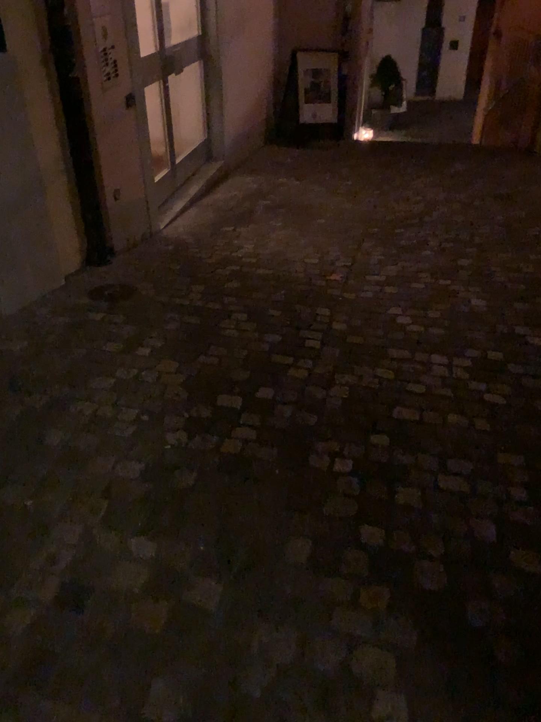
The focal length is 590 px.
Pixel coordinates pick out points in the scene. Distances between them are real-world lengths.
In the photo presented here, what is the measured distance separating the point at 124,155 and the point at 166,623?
3.05m

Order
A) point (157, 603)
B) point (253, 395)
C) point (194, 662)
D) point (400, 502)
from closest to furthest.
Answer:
1. point (194, 662)
2. point (157, 603)
3. point (400, 502)
4. point (253, 395)

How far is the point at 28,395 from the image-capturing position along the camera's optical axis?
87.6 inches

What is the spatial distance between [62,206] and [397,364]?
2.00 m

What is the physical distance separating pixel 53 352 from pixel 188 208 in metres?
2.73

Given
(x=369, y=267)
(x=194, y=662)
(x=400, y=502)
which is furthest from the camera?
(x=369, y=267)

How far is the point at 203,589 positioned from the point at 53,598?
0.36 m

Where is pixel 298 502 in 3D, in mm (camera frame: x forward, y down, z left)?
(1794, 449, -89)

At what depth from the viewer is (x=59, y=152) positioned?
3170mm

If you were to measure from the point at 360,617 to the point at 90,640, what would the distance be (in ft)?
2.06

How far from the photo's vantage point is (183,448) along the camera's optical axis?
1.99 m

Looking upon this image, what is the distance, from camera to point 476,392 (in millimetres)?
2424

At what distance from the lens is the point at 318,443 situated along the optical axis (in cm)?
207

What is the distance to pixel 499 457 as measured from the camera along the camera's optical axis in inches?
80.2

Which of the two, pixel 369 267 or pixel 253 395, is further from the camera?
pixel 369 267

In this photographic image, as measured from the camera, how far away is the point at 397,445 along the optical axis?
6.81 ft

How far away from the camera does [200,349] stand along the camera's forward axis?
2.66 m

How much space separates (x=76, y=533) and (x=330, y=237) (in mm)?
3254

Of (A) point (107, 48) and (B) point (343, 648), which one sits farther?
(A) point (107, 48)

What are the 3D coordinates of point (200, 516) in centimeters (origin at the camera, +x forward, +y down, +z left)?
(171, 47, 20)

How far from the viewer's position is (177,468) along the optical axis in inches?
74.5

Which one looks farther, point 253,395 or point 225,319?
point 225,319

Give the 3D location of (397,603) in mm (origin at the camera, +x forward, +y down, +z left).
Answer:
(1472, 620, -317)
